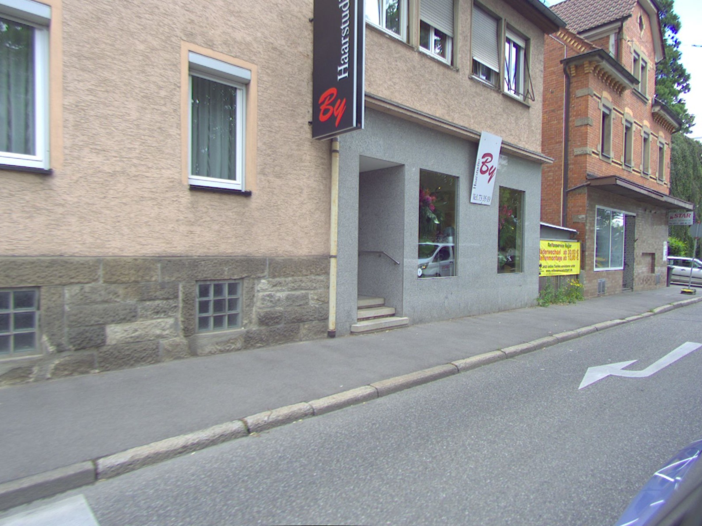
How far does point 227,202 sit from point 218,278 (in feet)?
3.18

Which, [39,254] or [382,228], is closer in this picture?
[39,254]

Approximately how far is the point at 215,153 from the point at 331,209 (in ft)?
6.39

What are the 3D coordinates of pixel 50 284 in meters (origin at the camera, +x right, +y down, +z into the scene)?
(-3.09, 0.22, 4.26)

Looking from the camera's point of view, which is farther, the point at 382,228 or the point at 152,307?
the point at 382,228

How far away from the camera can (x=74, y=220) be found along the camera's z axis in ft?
14.6

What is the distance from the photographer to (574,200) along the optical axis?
49.5 feet

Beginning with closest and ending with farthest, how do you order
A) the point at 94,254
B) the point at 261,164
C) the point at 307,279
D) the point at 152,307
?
the point at 94,254 < the point at 152,307 < the point at 261,164 < the point at 307,279

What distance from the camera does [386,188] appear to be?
853cm

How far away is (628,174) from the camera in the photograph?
17550mm

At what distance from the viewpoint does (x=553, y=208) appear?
51.1 feet

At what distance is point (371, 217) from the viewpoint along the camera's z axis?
883 cm

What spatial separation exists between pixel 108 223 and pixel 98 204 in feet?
0.73

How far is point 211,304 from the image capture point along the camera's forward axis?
18.0 ft

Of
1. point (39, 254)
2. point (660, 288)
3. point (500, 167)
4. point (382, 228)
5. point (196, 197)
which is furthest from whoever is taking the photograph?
point (660, 288)

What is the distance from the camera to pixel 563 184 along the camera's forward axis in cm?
1536

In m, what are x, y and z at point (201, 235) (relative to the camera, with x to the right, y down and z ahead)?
(-1.92, -0.34, 5.43)

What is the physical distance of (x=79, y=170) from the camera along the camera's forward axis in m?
4.43

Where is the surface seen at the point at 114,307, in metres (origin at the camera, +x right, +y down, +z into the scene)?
(-2.65, 0.48, 4.68)

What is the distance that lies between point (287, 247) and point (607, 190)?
13.8m

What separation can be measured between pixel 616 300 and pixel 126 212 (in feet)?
47.7

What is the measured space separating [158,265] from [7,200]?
1.59m

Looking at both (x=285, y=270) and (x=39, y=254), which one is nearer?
(x=39, y=254)
